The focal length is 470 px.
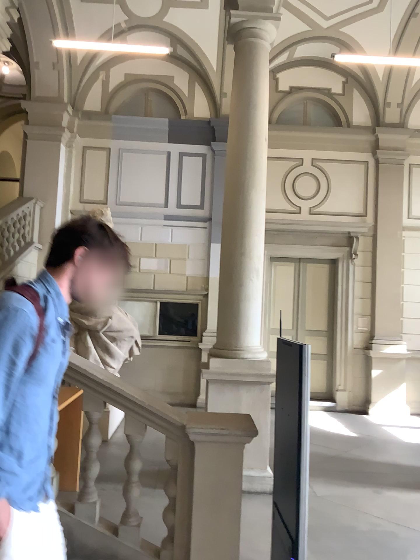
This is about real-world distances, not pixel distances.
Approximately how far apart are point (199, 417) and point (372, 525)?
253 centimetres

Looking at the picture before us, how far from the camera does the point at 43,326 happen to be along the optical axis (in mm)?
1355

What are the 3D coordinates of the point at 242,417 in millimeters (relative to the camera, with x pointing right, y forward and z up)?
(214, 2969, -915)

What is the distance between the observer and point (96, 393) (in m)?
2.91

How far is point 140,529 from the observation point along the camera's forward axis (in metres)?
4.14

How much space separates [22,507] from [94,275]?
2.40 ft

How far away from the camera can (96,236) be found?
1467mm

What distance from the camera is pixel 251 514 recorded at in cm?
431

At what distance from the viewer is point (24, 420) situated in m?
1.34

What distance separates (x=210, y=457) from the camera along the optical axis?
284 centimetres

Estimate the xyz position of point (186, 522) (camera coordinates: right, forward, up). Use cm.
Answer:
(-14, 285, -152)

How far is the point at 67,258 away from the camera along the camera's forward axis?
1432 mm

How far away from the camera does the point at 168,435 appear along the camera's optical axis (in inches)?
115

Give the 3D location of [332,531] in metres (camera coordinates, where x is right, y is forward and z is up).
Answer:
(1.12, 4.25, -2.34)
